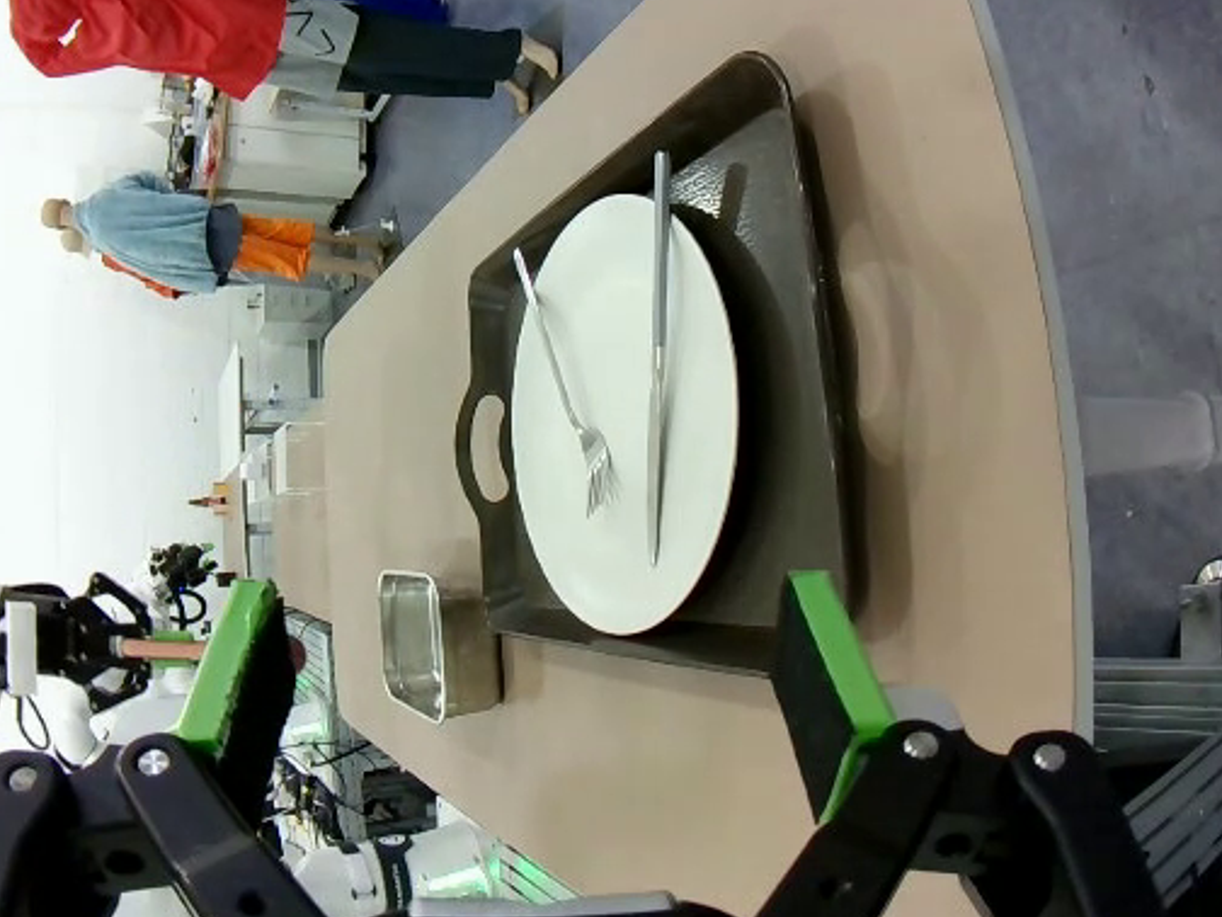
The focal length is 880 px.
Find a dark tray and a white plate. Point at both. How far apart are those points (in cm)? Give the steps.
Dark tray: pixel (745, 180), depth ≈ 44.1 cm
White plate: pixel (592, 282), depth ≈ 55.1 cm
Gap in the image plane ≈ 8.6 cm
Depth gap = 55.1 - 44.1 = 11.0 cm
Straight-line distance = sqrt(gap in the image plane^2 + depth gap^2) = sqrt(8.6^2 + 11.0^2) = 14.0 cm
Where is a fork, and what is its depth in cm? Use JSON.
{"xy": [600, 459], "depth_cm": 54.1}
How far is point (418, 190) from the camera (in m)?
3.49
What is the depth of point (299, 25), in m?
2.13
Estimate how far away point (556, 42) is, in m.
2.48
